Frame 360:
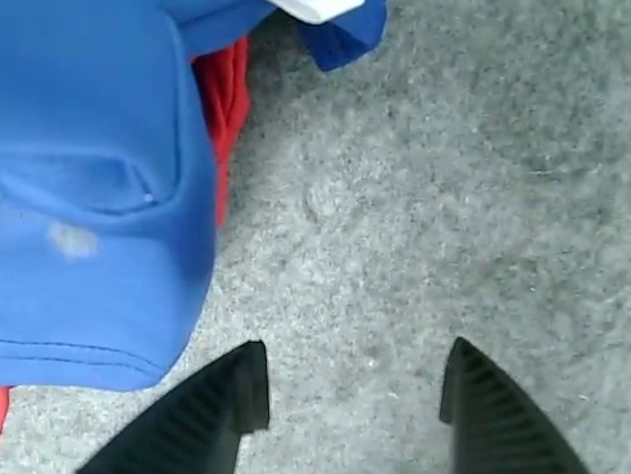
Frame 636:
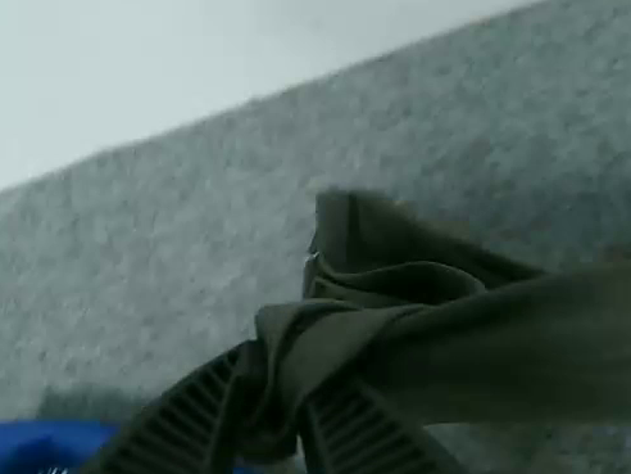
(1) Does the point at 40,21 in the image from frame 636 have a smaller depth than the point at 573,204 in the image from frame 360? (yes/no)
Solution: no
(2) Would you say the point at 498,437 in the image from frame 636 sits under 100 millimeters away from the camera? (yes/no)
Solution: no
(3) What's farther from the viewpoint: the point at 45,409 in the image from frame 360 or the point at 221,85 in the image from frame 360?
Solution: point at 45,409 in the image from frame 360
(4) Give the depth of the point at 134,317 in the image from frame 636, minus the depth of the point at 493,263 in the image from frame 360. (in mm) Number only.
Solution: 131
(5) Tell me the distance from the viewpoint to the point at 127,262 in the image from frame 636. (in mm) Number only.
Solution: 356
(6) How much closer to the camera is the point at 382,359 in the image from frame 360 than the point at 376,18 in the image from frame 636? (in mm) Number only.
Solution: 142
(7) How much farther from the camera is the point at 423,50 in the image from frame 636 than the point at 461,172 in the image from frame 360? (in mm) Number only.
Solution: 183
